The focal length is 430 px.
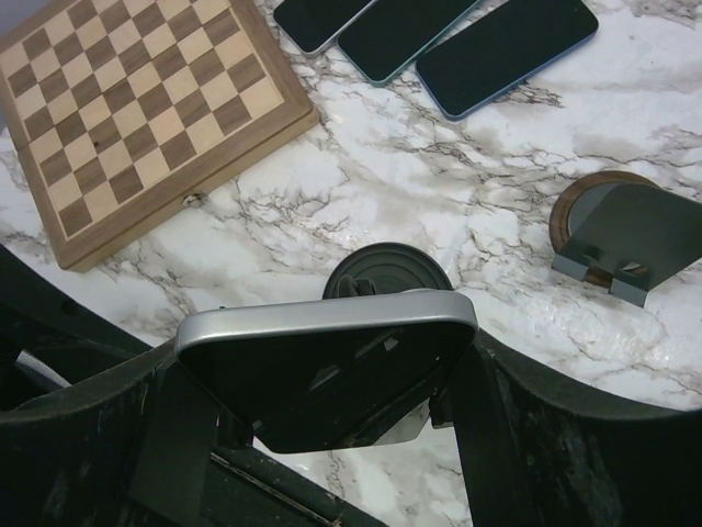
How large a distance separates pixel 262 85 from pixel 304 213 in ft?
0.411

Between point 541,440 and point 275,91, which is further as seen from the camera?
point 275,91

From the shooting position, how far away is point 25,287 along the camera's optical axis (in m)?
0.171

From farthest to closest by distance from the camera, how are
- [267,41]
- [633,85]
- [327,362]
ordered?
[267,41]
[633,85]
[327,362]

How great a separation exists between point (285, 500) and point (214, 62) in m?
0.404

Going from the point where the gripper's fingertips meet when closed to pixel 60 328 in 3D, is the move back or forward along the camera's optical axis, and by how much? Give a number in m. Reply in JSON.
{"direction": "forward", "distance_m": 0.026}

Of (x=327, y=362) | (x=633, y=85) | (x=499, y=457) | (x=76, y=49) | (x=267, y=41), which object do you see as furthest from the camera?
(x=76, y=49)

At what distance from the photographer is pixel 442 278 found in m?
0.350

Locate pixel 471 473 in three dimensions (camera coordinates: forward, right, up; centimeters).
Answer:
(11.2, 3.1, -5.5)

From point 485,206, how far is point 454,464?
211 millimetres

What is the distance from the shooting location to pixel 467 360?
0.373ft

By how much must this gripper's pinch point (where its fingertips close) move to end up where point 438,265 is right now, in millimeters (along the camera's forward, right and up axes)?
(204, 75, 20)

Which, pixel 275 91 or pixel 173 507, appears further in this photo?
pixel 275 91

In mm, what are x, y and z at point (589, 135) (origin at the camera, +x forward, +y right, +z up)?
(356, 197, 109)

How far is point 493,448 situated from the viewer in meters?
0.094

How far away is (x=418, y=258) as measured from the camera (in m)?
0.354

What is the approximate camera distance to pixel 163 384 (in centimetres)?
9.5

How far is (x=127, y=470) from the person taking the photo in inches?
3.16

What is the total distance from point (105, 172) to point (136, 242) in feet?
0.238

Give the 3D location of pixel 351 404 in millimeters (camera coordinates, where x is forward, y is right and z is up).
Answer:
(151, -1, -49)

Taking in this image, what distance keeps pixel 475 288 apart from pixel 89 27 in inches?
18.70

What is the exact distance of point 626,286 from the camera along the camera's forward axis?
30.9 centimetres

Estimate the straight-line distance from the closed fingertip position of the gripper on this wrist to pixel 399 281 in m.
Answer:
0.208

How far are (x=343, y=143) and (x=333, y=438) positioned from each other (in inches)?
11.19

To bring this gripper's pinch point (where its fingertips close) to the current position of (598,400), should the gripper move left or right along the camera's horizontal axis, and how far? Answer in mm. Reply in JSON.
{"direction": "right", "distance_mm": 49}

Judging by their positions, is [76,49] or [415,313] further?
[76,49]

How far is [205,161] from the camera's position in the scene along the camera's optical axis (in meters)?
0.397
